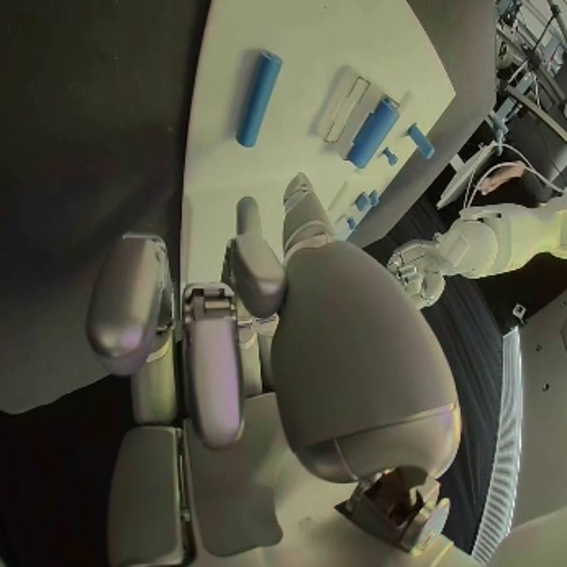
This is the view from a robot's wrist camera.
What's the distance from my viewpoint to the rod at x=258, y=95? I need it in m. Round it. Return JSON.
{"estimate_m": 0.11}
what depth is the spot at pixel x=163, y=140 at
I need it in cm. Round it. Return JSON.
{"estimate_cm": 11}
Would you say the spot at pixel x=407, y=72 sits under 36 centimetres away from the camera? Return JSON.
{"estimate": true}
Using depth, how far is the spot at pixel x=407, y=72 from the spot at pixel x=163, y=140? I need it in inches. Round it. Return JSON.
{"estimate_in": 9}
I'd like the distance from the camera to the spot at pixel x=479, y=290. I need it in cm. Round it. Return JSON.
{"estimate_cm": 210}
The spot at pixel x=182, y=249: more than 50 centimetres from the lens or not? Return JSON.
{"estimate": false}
